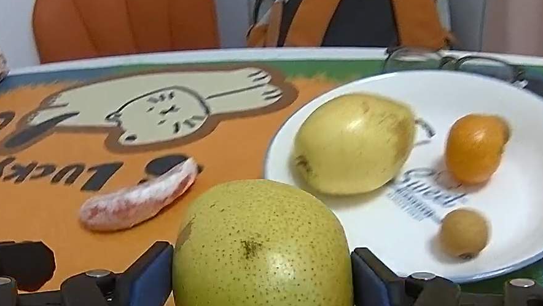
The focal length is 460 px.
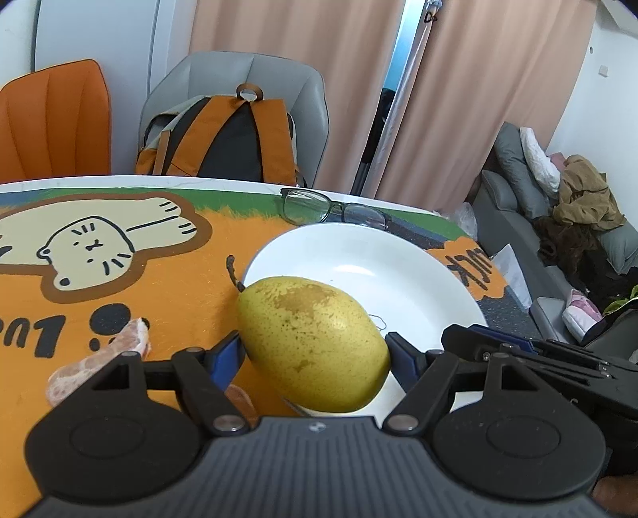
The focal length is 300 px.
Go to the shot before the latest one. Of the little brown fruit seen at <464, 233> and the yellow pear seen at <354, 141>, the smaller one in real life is the little brown fruit.
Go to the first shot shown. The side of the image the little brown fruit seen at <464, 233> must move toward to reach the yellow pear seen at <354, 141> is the left.
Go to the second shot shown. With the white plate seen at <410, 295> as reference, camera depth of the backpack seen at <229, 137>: farther.
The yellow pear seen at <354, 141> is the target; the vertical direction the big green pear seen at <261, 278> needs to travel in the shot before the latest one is up.
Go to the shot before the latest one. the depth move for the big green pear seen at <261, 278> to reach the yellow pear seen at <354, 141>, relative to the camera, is farther
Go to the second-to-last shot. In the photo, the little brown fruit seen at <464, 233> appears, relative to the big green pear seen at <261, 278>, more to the right.
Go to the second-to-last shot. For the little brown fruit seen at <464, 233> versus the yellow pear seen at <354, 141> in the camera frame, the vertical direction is down.
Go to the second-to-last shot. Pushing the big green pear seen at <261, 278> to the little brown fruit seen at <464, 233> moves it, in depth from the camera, farther
